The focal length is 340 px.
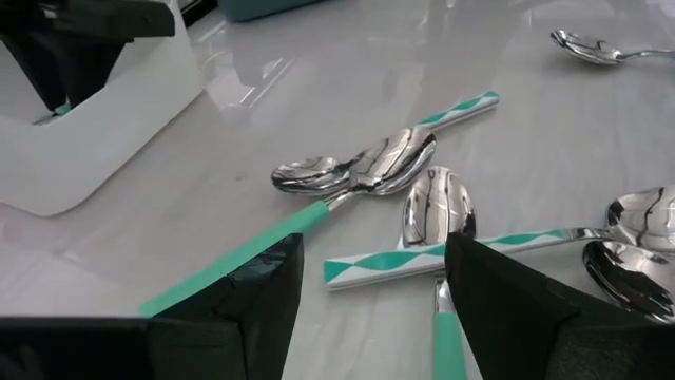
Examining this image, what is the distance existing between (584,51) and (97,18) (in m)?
0.34

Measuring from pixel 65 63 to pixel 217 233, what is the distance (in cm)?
15.5

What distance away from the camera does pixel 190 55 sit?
0.30 m

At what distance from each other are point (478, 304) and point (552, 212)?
0.14 meters

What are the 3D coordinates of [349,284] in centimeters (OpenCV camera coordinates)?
(0.5, 4.6, 17.3)

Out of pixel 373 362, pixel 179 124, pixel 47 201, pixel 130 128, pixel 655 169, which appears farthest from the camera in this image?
pixel 179 124

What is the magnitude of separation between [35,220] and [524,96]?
377mm

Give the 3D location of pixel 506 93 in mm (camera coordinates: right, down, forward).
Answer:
(132, -79, 269)

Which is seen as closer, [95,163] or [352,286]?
[352,286]

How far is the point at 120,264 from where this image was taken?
0.21 meters

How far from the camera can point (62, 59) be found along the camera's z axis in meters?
0.23

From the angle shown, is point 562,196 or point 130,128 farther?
point 130,128

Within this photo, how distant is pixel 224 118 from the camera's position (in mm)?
302

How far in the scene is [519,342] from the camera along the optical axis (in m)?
0.07

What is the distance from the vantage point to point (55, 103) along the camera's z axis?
27.8 centimetres

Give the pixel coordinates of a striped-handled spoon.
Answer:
(439, 253)

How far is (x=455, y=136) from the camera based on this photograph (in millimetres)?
244

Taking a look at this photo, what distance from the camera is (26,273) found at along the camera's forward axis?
0.21m
